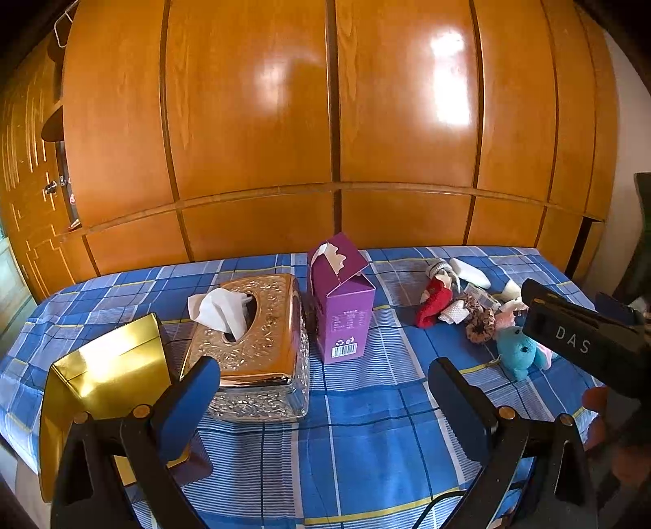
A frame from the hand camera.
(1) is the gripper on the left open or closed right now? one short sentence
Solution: The left gripper is open.
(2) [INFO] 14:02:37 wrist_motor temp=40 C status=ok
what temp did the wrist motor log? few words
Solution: 40 C
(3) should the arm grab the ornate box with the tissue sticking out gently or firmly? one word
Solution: Gently
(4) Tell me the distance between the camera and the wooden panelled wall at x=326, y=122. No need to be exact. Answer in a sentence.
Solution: I'd estimate 18 inches.
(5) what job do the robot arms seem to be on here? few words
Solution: Sorting or tidying tabletop items
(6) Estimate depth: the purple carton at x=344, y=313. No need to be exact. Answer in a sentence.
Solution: I'd say 11 inches.
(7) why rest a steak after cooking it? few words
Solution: So the juices redistribute
